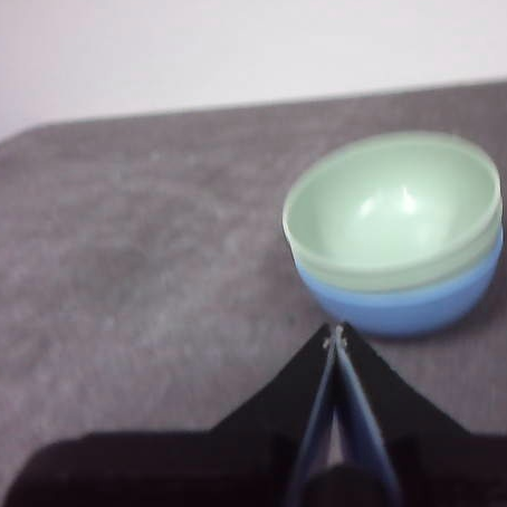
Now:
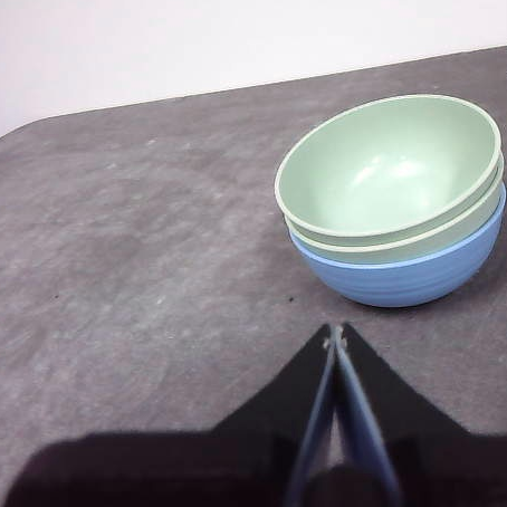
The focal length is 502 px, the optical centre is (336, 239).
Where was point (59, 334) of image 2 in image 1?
[63, 345]
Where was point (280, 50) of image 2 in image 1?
[287, 72]
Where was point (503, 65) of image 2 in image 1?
[502, 99]
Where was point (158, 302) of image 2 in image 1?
[160, 318]
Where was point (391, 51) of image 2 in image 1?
[394, 79]
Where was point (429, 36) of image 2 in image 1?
[432, 66]
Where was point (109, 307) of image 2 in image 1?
[113, 320]
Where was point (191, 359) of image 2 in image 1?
[193, 377]
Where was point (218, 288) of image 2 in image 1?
[220, 307]
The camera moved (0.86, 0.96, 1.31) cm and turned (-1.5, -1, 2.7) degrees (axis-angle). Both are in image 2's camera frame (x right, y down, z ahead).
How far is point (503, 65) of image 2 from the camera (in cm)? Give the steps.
Same point in image 1: (502, 99)
Lens distortion: small
Without the rotation = (502, 99) rotated by (1.5, 1, -2.7) degrees = (506, 76)
Parallax in y = 76 - 65 = 11 px
Pixels from centre = 76 - 239 = -163 px
Depth = (focal length · move down - pixels from centre · move ahead) / parallax = (502 · 0.96 - (-163) · 1.31) / 11 = (481.92 - (-213.53)) / 11 = 695.45 / 11 = 63.2 cm
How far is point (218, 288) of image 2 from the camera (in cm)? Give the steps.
Same point in image 1: (220, 307)
Lens distortion: small
Without the rotation = (220, 307) rotated by (1.5, 1, -2.7) degrees = (233, 299)
Parallax in x = 233 - 218 = 15 px
Pixels from centre = 233 - 336 = -103 px
Depth = (focal length · move right - pixels from centre · move ahead) / parallax = (502 · 0.86 - (-103) · 1.31) / 15 = (431.72 - (-134.93)) / 15 = 566.65 / 15 = 37.8 cm
